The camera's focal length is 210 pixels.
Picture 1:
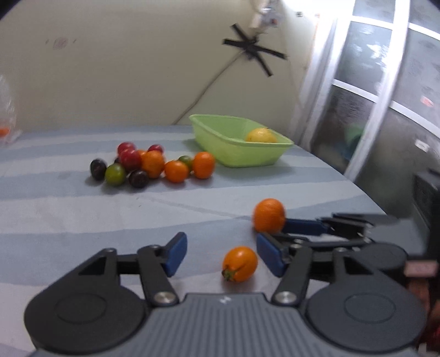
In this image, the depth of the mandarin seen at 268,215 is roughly 21 centimetres.
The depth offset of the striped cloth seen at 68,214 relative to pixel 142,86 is -25 centimetres.
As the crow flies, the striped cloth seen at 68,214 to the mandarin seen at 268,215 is 22 centimetres.
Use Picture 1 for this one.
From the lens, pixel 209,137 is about 34 centimetres away.
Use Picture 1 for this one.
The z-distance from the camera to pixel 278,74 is 56 centimetres.
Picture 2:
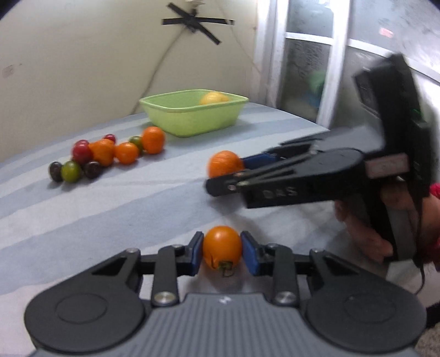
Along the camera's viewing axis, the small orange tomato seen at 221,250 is 12 centimetres out.
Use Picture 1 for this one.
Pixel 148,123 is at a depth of 48 centimetres.
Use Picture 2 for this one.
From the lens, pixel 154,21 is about 36 centimetres away.
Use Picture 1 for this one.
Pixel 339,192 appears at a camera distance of 37 centimetres.
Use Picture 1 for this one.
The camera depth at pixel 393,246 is 12 centimetres.
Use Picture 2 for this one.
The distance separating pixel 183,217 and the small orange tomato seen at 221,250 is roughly 7 centimetres.
